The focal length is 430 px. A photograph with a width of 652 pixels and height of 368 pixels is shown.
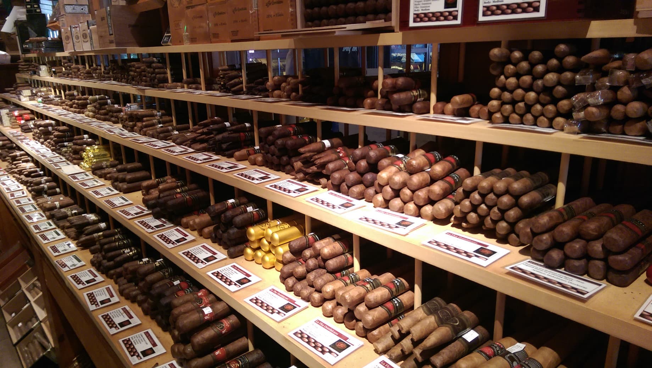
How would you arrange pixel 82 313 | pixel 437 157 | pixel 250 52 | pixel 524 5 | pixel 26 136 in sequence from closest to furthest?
pixel 524 5 < pixel 437 157 < pixel 82 313 < pixel 250 52 < pixel 26 136

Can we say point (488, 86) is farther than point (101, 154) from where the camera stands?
No

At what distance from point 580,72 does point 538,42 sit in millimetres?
315

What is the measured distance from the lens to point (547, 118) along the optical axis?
60.3 inches

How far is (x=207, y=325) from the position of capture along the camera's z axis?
2.49 m

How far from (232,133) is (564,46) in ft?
7.33

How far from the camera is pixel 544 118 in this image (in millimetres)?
1537

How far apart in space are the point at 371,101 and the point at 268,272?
3.76 ft

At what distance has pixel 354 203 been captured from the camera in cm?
211

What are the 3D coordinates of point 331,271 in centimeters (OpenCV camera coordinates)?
(3, 44, 218)

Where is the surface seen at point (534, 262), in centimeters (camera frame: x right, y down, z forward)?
(69, 26, 144)

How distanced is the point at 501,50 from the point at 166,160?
8.63ft

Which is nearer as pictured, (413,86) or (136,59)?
(413,86)

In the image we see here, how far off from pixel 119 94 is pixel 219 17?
9.05 ft

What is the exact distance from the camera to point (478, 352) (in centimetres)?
151

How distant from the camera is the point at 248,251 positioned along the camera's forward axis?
267 centimetres

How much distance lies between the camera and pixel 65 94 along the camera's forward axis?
610 cm

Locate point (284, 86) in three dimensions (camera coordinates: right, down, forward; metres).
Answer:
(-0.26, -0.63, 2.78)

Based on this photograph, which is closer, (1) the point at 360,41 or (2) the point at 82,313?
(1) the point at 360,41

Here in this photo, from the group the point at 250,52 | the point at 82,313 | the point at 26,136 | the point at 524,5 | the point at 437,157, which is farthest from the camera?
the point at 26,136

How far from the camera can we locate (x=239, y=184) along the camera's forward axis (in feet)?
8.60

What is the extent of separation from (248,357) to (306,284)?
0.57 meters

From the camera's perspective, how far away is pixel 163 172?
4.20m
